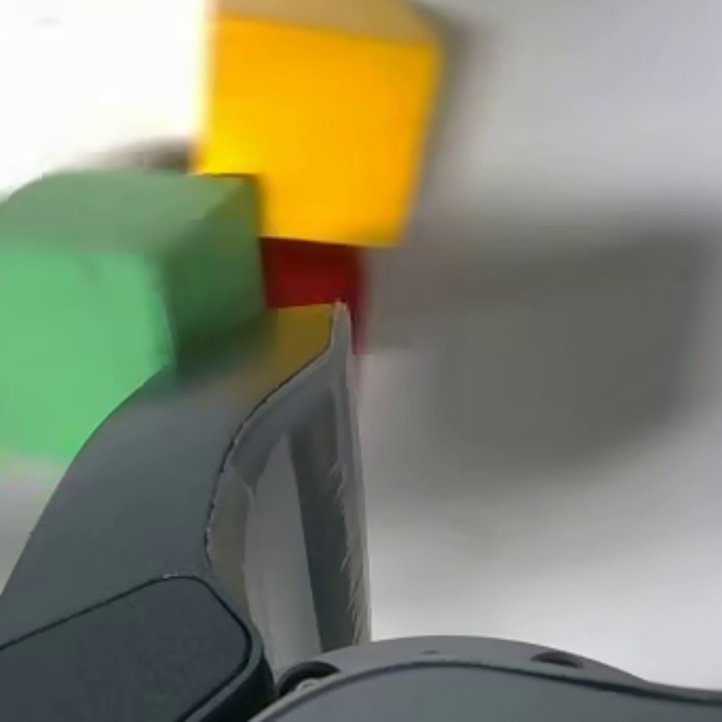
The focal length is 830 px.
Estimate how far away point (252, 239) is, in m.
0.147
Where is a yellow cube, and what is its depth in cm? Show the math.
Position in the image: (315, 102)
Edges: (205, 95), (433, 128)
Apparent span = sqrt((433 - 205)^2 + (128 - 95)^2) = 230 px
Actual span: about 4.1 cm
Distance from the camera = focal length * actual span / apparent span = 830 * 4.1 / 230 = 14.8 cm
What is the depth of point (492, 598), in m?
0.305
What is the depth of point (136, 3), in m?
0.168
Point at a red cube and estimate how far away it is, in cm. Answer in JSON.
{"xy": [311, 277], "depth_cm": 16.8}
